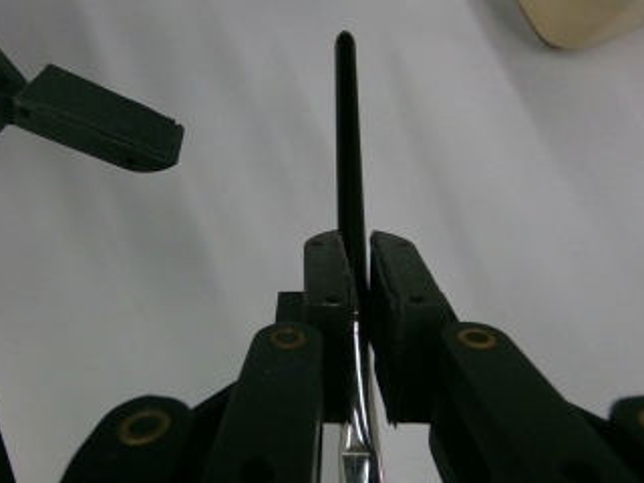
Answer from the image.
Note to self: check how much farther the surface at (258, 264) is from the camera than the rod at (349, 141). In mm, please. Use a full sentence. The surface at (258, 264) is farther from the camera than the rod at (349, 141) by 89 mm.
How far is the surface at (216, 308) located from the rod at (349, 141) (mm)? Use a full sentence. From the surface at (216, 308) to the rod at (349, 141) it is 114 mm.
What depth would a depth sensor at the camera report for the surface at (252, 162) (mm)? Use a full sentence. The surface at (252, 162) has a depth from the camera of 205 mm.
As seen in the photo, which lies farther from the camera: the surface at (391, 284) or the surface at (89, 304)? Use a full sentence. Of the surface at (391, 284) and the surface at (89, 304), the more distant from the viewpoint is the surface at (89, 304).
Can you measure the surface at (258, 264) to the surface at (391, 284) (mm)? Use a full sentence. The surface at (258, 264) and the surface at (391, 284) are 122 mm apart.
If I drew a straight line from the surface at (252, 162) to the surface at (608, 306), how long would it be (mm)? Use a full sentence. In the real scene, the surface at (252, 162) and the surface at (608, 306) are separated by 177 mm, point to point.
